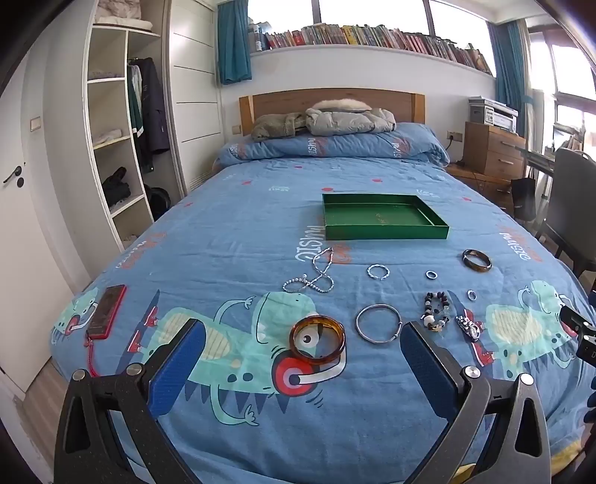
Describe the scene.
A bedroom with a large bed covered in cartoon-print bedding, on which bracelets, rings, a necklace, a phone-like red object and a green tray are laid out. Books line a ledge beneath the windows, with an open wardrobe on the left and a wooden cabinet and a chair on the right. Dark gripper jaws show at the bottom edge.
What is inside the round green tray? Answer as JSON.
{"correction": "The green tray is rectangular, not round", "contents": "nothing visible"}
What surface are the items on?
A bed with blue bedding
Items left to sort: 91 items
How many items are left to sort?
There are 91 items left to sort.
Tell me the distance from the viewpoint to the surface at column 483, row 181. In inches, please.
53.3in
Compared with the empty green tray located at column 384, row 233, is the pillow located at column 335, row 119 farther from the camera? (Y/N)
Y
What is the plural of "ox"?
Oxen
Find the distance between the point located at column 470, row 328 and the camera. In inches, please.
10.4in
